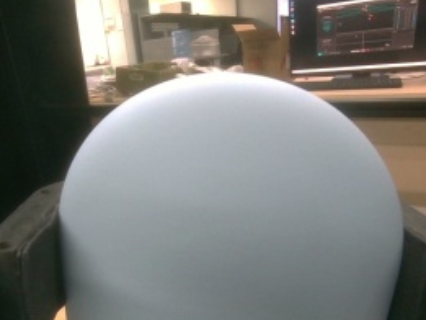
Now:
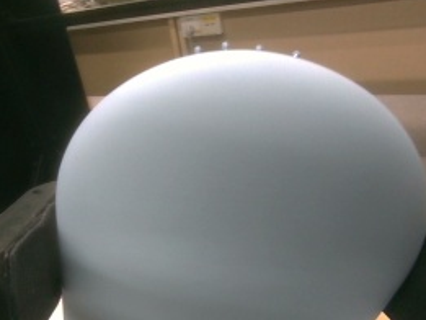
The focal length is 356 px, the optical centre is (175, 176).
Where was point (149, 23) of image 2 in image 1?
hidden
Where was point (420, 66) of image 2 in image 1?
[417, 180]
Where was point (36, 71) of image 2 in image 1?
[55, 151]
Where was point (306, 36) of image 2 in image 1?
hidden
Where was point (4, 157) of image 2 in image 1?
hidden
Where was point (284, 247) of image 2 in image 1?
out of view
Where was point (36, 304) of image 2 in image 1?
on the gripper
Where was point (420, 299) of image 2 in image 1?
on the gripper
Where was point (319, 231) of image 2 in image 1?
out of view
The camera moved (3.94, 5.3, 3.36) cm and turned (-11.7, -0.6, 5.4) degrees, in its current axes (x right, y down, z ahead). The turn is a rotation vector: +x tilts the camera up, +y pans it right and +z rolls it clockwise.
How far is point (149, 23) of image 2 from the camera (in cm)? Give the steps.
Same point in image 1: hidden, so can't triangulate
Estimated depth ≈ 152.1 cm
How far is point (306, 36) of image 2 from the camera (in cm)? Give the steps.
Same point in image 1: hidden, so can't triangulate
Estimated depth ≈ 137.7 cm
